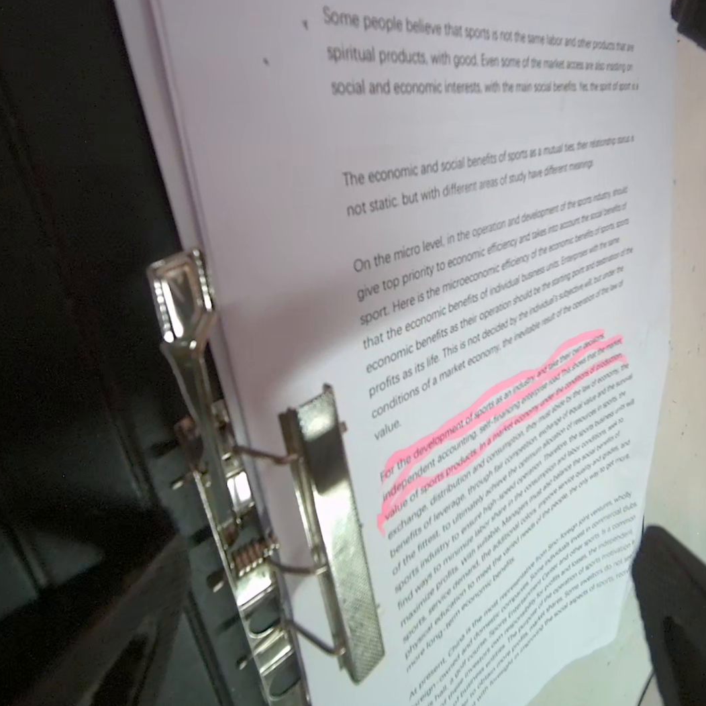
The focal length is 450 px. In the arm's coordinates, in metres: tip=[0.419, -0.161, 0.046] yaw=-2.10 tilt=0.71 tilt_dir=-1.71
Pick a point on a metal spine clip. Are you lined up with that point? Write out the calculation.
Metal spine clip: pixel (249, 572)
Going straight down, the gripper lands at: (371, 539)
Error right in the picture ≈ -0.020 m
Error up in the picture ≈ -0.011 m
Picture right, in the arm's axes = (cos(yaw), sin(yaw)) = (cos(-2.10), sin(-2.10)) = (-0.505, -0.863)
Picture up, in the arm's axes = (-sin(yaw), cos(yaw)) = (0.863, -0.505)
Move = error right · picture right + error up · picture up = -0.020 · (-0.505, -0.863) + (-0.011) · (0.863, -0.505) = (0.001, 0.023) m
New position = tip + move = (0.419, -0.161) + (0.001, 0.023) = (0.420, -0.138) m
Length of the move = √(0.001² + 0.023²) = 0.023 m
Lined up (within 0.02 m)? 0.023 ≥ 0.02, so no
